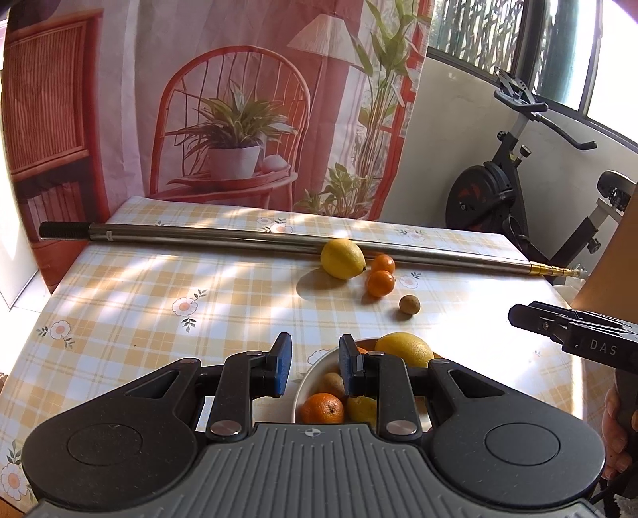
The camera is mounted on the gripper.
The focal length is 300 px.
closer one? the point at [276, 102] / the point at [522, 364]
point at [522, 364]
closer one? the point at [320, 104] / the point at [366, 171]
point at [320, 104]
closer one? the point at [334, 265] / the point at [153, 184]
point at [334, 265]
